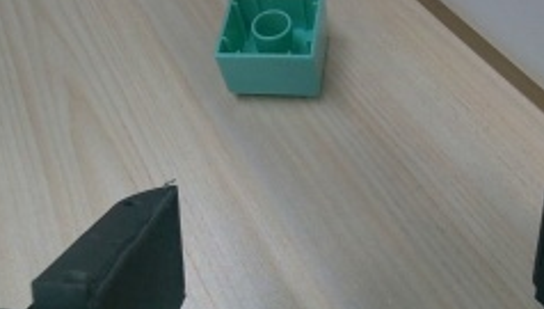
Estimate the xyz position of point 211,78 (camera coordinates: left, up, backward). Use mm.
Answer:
(21, 27, -185)

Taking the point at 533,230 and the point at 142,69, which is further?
the point at 142,69

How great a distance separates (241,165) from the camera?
16.2cm

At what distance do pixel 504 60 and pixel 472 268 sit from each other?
0.250 ft

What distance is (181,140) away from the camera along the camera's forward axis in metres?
0.172

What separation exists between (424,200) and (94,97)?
0.405 ft

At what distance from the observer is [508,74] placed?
16.3cm

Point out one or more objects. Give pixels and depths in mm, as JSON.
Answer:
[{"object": "table", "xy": [3, 78], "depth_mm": 203}, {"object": "green brick", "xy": [275, 40], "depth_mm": 160}]

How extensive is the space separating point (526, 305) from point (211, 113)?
11.5cm

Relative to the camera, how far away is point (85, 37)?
20.8 centimetres

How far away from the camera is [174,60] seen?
0.631 feet

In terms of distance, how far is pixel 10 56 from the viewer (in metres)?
0.209

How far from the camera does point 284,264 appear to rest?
0.142 m

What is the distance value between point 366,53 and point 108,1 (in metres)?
0.113

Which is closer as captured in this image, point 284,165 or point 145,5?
point 284,165

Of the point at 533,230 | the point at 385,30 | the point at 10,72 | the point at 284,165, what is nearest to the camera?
the point at 533,230

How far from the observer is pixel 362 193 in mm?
149

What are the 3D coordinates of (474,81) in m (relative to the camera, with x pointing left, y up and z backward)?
(-0.069, 0.025, -0.164)
